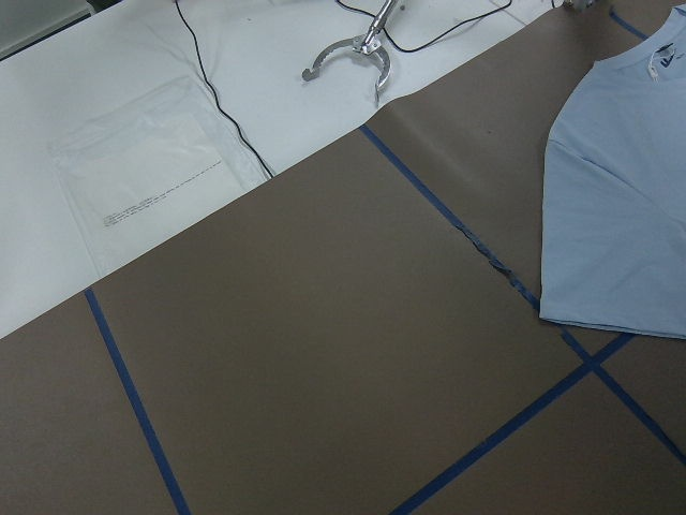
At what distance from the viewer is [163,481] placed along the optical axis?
479mm

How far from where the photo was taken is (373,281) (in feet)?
1.823

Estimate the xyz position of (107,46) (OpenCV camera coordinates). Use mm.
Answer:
(-460, -417, 970)

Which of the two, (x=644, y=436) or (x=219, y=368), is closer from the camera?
(x=644, y=436)

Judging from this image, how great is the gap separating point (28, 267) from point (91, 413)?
0.346m

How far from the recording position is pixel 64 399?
528mm

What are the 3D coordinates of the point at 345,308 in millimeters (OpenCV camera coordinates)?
(2, 52, 544)

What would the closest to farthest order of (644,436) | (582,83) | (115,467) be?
(644,436), (115,467), (582,83)

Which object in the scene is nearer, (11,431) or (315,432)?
(315,432)

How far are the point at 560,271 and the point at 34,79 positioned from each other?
985mm

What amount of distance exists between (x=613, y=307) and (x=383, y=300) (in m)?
0.236

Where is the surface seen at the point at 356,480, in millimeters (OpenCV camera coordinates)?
(12, 204, 462)

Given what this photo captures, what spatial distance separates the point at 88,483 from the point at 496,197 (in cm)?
53.1

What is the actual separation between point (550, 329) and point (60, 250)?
0.692 meters

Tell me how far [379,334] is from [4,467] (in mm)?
405

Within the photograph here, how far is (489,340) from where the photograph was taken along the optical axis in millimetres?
510

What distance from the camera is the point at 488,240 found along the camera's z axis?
0.564m

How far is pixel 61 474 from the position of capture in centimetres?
49.2

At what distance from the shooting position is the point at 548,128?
0.631 m

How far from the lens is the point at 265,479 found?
1.546 ft

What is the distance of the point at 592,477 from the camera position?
44.1 cm

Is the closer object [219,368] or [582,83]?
[219,368]

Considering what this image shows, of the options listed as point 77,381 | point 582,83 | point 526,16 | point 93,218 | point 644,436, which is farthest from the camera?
point 526,16
